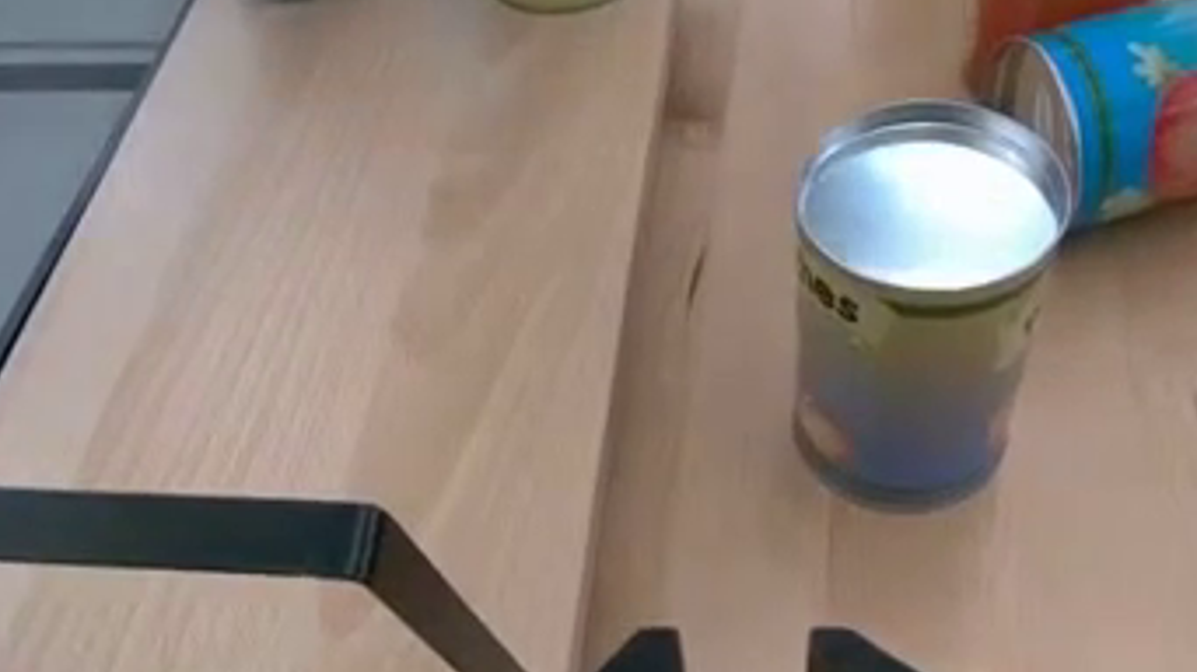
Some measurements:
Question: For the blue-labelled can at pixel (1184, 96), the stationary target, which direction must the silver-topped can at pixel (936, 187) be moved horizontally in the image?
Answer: Right

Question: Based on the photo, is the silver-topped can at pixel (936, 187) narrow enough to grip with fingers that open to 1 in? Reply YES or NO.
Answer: NO

